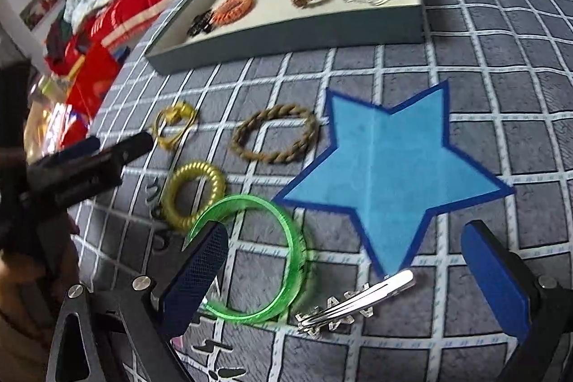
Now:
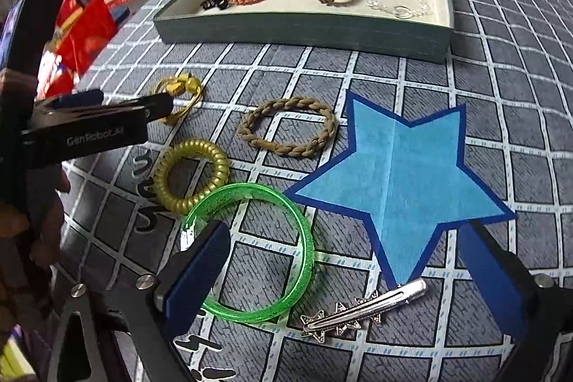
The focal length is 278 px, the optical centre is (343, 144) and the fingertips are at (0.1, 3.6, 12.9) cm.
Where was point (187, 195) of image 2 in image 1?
[192, 213]
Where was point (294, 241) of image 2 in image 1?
[286, 243]
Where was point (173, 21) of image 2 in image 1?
[163, 54]
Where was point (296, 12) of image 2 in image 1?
[272, 22]
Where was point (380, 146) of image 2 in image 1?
[361, 139]
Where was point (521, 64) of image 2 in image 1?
[508, 26]
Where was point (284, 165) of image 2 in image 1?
[273, 171]
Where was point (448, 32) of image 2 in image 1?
[421, 9]
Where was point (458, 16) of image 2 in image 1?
out of view
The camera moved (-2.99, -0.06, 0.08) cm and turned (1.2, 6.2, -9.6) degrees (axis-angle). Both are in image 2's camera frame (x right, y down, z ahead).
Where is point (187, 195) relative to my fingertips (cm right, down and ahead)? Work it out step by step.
Match in image 1: (192, 213)
Lens distortion: too large to triangulate
Estimated depth ~ 15.2 cm
Right of the camera ~ -9.7 cm
Down from the camera ~ 3.1 cm
From the fingertips = (right, down, depth) - fingertips = (-9.7, 3.1, 15.2) - (0.1, 3.6, 12.9) = (-9.8, -0.5, 2.3) cm
Between the fingers? no
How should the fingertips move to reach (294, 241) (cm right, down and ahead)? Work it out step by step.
Match in image 1: (286, 243)
Lens distortion: small
Corrected for the turn = (286, 243) rotated by (-1.2, -6.2, 9.6) degrees = (236, 239)
Disparity in x = 236 - 294 = -58 px
Pixels from centre = 236 - 343 = -107 px
Depth = (focal length * move right - pixels from centre * move ahead) / disparity = (278 * (-2.99) - (-107) * 0.08) / (-58) = (-831.22 - (-8.56)) / (-58) = -822.66 / (-58) = 14.2 cm
Right of the camera ~ -2.6 cm
Down from the camera ~ 5.2 cm
From the fingertips = (right, down, depth) - fingertips = (-2.6, 5.2, 14.2) - (0.1, 3.6, 12.9) = (-2.7, 1.6, 1.3) cm
Between the fingers? no
